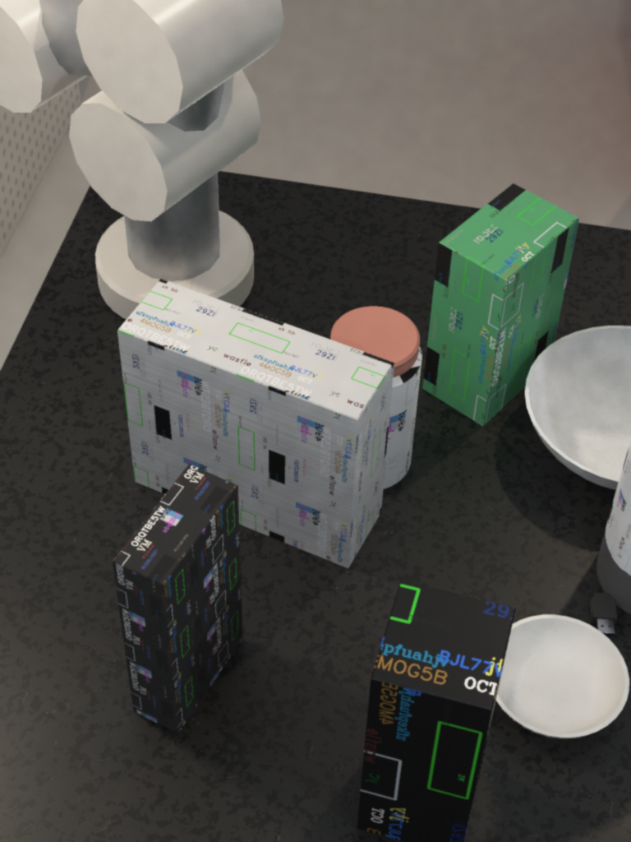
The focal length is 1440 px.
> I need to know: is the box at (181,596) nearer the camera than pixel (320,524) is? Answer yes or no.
Yes.
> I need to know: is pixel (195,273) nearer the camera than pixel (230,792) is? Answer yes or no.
No.
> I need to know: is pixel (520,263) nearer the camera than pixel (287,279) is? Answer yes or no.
Yes.
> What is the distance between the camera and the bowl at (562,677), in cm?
Around 101.7 cm.
